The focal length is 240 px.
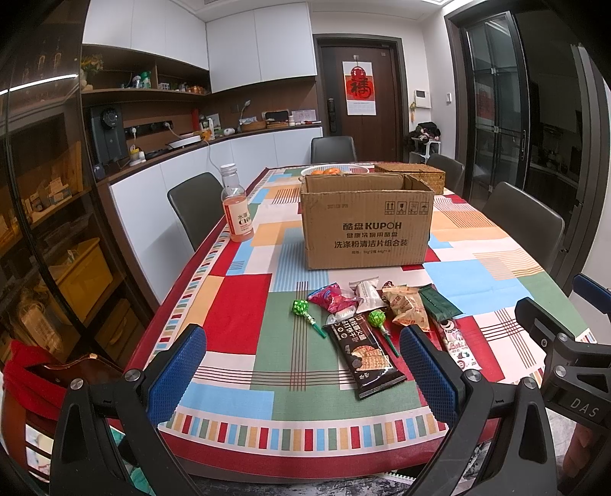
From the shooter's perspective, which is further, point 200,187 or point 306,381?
point 200,187

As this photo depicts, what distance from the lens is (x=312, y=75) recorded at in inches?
64.81

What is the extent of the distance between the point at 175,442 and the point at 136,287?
3.528ft

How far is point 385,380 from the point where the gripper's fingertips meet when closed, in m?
0.175

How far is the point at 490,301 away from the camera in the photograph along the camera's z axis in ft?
1.026

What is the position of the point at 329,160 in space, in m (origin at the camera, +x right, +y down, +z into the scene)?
(0.224, -0.824, 1.830)

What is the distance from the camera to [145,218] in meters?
0.940

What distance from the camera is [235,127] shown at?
7.126 feet

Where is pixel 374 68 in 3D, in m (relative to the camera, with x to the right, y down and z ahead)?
(0.805, -2.141, 1.888)

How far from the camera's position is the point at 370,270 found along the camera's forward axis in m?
0.430

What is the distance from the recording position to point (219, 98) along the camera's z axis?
197.2cm

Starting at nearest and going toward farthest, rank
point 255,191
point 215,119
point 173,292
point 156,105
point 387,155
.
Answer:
point 173,292, point 255,191, point 156,105, point 215,119, point 387,155

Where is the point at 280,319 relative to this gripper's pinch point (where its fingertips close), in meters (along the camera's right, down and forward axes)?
(-0.034, 0.057, 0.222)

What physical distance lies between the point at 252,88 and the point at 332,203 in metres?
2.316

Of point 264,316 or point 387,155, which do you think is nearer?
point 264,316

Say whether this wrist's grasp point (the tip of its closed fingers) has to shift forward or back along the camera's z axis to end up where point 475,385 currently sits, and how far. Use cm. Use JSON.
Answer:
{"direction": "back", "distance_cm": 7.5}

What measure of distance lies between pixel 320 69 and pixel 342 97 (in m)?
0.420

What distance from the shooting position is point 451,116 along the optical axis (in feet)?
5.197

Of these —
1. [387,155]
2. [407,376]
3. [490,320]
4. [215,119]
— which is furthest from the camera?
[387,155]

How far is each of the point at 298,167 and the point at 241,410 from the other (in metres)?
1.337

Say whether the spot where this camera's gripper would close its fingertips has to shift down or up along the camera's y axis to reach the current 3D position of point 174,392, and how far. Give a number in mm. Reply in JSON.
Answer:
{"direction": "down", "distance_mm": 17}

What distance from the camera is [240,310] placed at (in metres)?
0.374

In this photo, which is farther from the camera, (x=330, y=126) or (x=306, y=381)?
(x=330, y=126)

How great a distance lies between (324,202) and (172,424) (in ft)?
1.283

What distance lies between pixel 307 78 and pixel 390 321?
2.334m

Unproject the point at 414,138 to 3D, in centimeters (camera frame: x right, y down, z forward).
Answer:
(117.6, -127.4, 202.6)

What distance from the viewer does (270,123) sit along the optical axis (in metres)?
2.031
